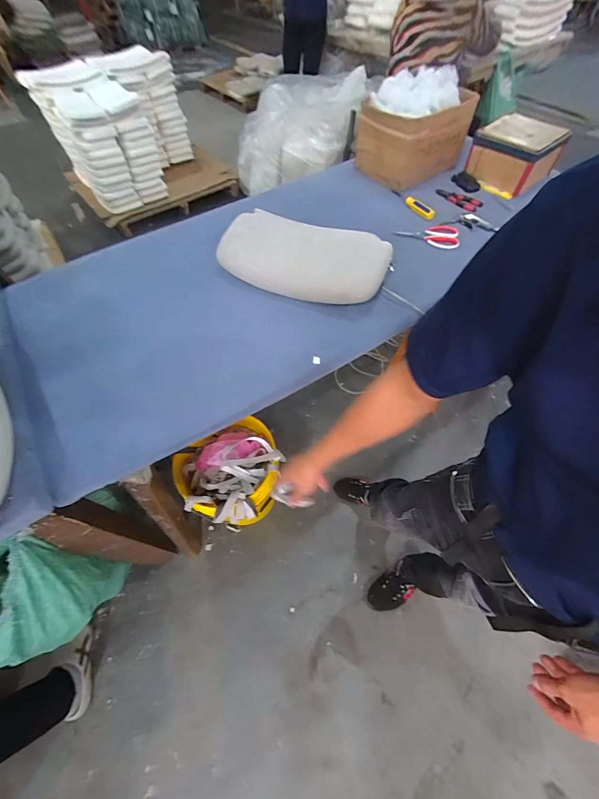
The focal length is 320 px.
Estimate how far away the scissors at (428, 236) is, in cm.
92.6
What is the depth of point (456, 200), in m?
1.010
